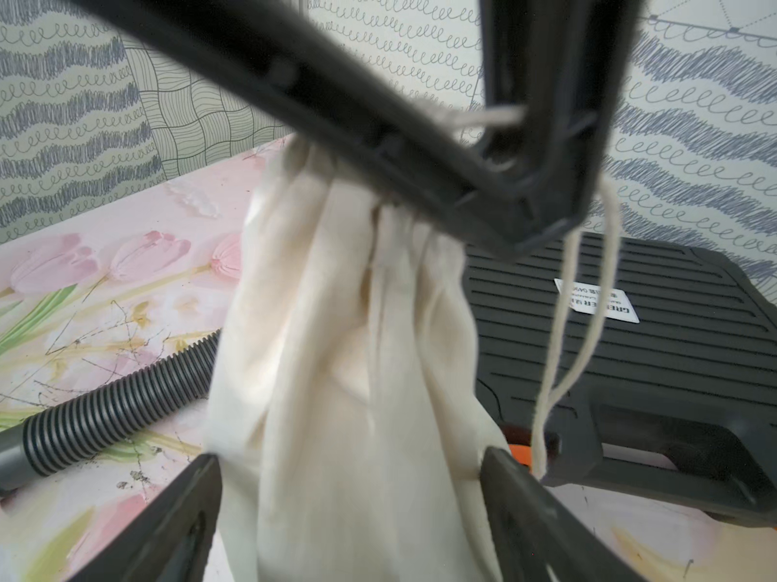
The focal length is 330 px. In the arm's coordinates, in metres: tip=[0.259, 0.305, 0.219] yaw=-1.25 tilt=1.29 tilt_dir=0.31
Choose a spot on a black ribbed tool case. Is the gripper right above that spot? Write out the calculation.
Black ribbed tool case: pixel (697, 386)
Spot straight below the gripper: (350, 469)
Gap right in the picture ≈ 0.292 m
Gap up in the picture ≈ 0.112 m
Picture right, in the arm's axes = (cos(yaw), sin(yaw)) = (cos(-1.25), sin(-1.25)) = (0.315, -0.949)
Picture up, in the arm's axes = (-sin(yaw), cos(yaw)) = (0.949, 0.315)
Move = gap right × picture right + gap up × picture up = 0.292 × (0.315, -0.949) + 0.112 × (0.949, 0.315) = (0.198, -0.242) m
New position = tip + move = (0.259, 0.305) + (0.198, -0.242) = (0.457, 0.063) m
Distance to move = √(0.198² + (-0.242)²) = 0.313 m
Lined up (within 0.02 m)? 0.313 ≥ 0.02, so no
